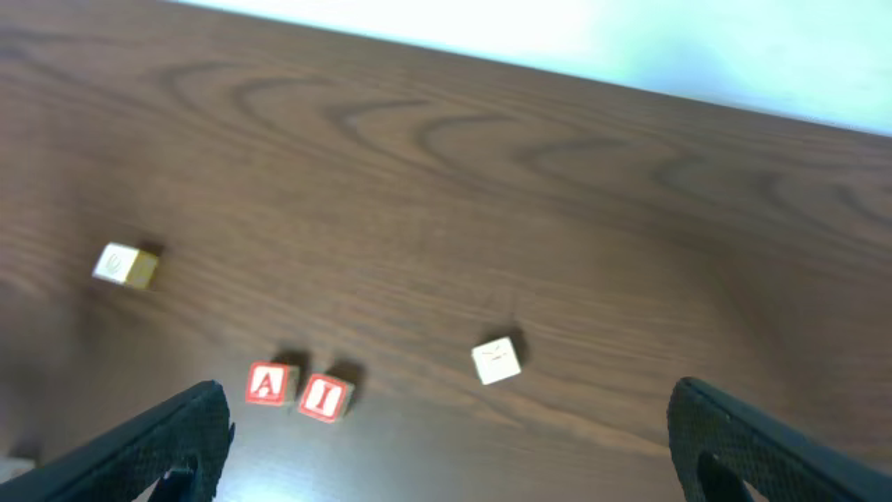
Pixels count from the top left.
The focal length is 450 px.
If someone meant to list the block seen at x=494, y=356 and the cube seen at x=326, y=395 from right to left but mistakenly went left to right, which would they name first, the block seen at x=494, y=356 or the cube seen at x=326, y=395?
the cube
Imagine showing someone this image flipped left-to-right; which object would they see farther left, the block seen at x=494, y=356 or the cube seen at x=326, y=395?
the block
